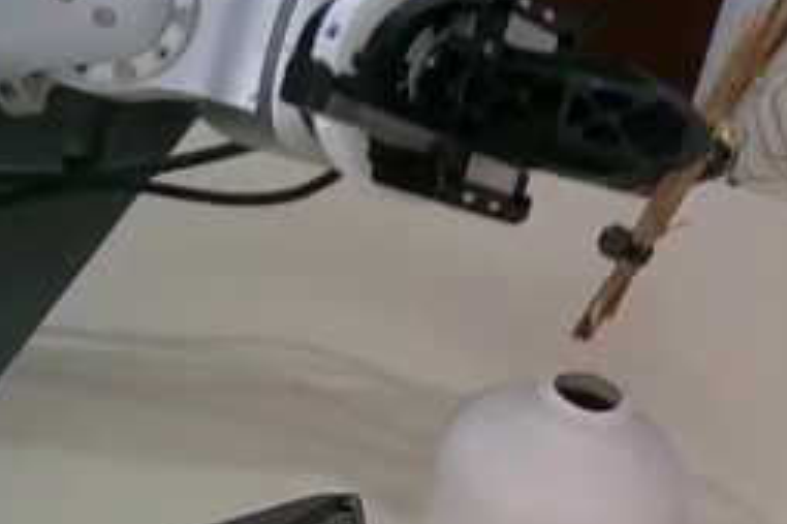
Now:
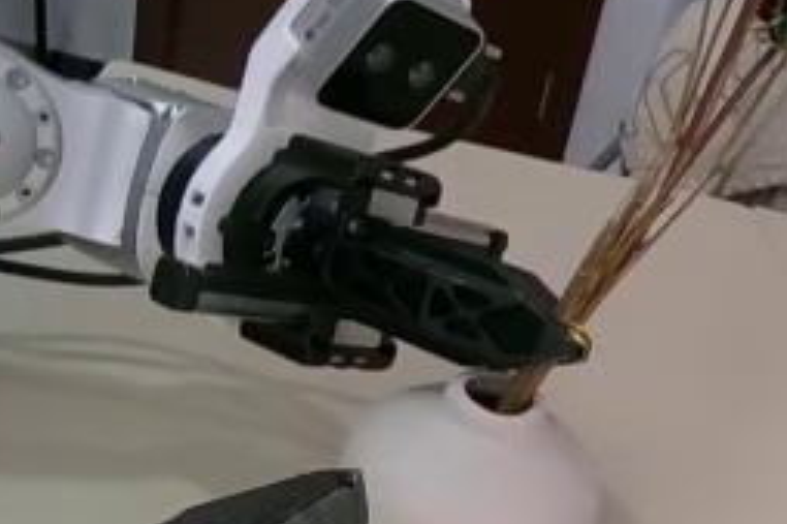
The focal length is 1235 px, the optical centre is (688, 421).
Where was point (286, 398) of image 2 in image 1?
[392, 389]
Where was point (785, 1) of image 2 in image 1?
moved
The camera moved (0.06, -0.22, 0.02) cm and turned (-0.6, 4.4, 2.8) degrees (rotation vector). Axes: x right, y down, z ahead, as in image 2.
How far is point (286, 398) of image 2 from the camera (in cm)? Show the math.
Same point in image 1: (392, 389)
Lens distortion: small
Without the rotation = (392, 389) rotated by (0.6, -4.4, -2.8) degrees = (288, 392)
Parallax in y = 392 − 398 = -6 px, too small to triangulate
Depth by eye ≈ 49.6 cm
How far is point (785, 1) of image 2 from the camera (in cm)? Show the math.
Same point in image 1: it moved, so can't triangulate
Depth by eye ≈ 30.6 cm
